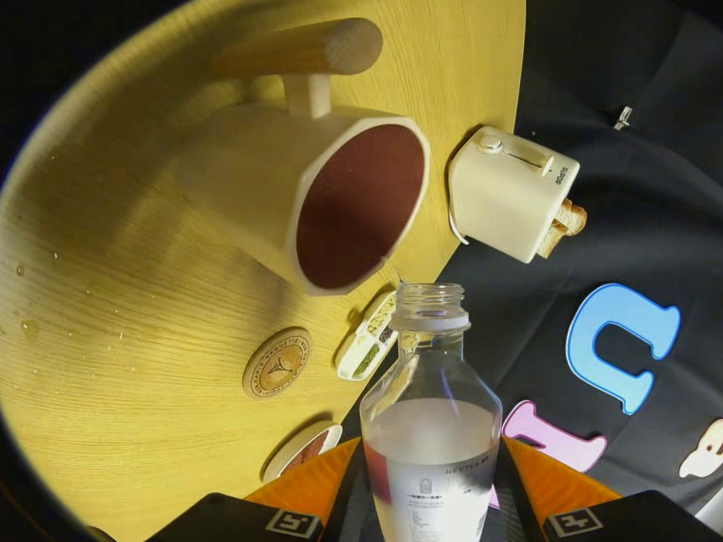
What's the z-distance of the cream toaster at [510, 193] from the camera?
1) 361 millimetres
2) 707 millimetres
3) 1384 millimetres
1
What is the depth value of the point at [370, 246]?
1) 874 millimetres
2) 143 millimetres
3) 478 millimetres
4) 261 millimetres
2
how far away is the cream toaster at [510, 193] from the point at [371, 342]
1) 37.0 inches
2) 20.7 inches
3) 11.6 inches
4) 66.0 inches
3
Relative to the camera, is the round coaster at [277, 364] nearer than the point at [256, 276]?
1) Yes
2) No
2
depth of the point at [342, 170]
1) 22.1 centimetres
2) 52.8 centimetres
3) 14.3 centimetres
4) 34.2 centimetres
3
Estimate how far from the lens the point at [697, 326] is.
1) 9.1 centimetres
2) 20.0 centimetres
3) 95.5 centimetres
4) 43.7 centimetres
4
